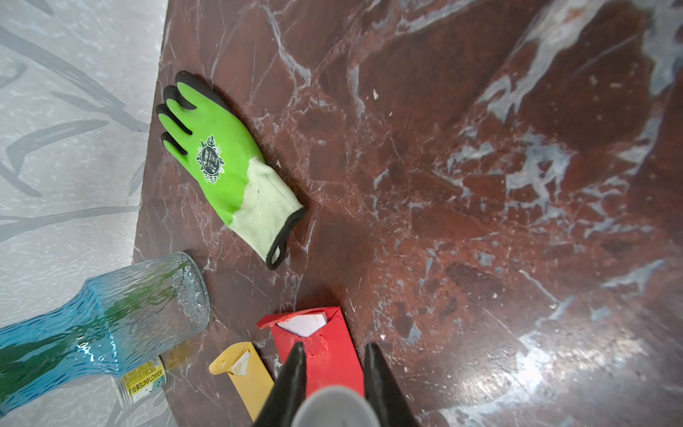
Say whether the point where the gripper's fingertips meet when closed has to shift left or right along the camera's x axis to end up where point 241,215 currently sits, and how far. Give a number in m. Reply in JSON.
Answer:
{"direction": "left", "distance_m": 0.092}

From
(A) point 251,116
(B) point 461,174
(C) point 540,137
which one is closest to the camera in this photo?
(C) point 540,137

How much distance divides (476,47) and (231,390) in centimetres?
47.5

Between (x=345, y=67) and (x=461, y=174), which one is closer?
(x=461, y=174)

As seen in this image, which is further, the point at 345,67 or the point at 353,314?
the point at 353,314

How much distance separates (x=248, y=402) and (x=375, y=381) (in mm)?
357

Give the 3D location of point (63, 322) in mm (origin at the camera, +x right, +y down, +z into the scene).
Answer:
(-300, 111, 266)

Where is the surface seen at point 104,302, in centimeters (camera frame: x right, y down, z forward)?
(-26.5, 9.5, 27.8)

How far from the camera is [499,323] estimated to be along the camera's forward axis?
13.4 centimetres

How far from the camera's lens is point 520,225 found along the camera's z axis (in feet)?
0.393

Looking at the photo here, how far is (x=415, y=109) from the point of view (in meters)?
0.139

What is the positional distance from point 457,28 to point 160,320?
404mm

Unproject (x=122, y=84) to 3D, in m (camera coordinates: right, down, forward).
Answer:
(-0.302, -0.175, 0.343)

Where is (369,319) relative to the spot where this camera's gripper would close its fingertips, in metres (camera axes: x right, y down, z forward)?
(0.027, 0.025, 0.092)

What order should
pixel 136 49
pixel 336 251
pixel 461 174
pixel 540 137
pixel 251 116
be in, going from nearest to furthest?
pixel 540 137 → pixel 461 174 → pixel 336 251 → pixel 251 116 → pixel 136 49

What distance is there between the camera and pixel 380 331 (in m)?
0.183

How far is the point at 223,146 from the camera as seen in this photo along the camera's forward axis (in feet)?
0.769

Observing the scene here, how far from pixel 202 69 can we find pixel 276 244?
19.8 centimetres

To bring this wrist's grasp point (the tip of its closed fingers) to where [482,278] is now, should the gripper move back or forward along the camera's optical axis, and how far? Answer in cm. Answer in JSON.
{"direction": "forward", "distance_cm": 3.9}

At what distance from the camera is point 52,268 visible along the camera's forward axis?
517 mm

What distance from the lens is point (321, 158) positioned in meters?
0.186

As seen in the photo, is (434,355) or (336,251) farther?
(336,251)

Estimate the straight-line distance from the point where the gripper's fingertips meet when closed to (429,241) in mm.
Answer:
87

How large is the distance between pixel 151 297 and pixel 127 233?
0.365 metres

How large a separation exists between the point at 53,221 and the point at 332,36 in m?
0.594

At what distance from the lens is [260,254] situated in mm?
237

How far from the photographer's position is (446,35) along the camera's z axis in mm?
124
